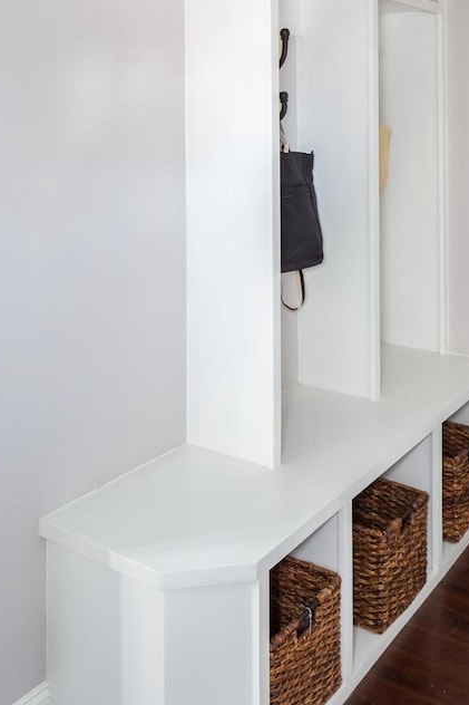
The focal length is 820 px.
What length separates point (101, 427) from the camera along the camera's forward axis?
2.13m

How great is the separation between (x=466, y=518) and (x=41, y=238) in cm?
180

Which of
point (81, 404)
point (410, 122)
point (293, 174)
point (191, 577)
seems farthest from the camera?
point (410, 122)

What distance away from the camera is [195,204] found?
2284 millimetres

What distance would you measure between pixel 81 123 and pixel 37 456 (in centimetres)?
80

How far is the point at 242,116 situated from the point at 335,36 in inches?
27.3

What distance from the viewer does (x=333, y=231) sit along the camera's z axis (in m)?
2.74

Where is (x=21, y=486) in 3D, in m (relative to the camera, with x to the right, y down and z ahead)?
(-0.49, 0.31, 1.93)

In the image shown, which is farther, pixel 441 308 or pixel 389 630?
pixel 441 308

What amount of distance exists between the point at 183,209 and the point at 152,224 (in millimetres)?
137

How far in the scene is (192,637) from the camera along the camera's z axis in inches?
69.0

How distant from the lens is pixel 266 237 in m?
2.15

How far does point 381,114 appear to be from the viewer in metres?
3.24

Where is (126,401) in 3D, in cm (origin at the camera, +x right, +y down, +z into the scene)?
(-29, 13, 220)

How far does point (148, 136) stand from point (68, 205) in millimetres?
344

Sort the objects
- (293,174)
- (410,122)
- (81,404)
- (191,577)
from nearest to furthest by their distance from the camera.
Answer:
(191,577)
(81,404)
(293,174)
(410,122)

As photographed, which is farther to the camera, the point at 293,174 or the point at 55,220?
the point at 293,174

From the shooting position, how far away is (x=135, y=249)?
216 centimetres

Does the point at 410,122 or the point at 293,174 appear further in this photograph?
the point at 410,122

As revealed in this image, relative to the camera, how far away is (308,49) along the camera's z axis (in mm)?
2685

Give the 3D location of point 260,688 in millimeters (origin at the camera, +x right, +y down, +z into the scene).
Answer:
(56, 723, 1803)

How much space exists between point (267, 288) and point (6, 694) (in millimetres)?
1154

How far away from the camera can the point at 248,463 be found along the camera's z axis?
89.9 inches
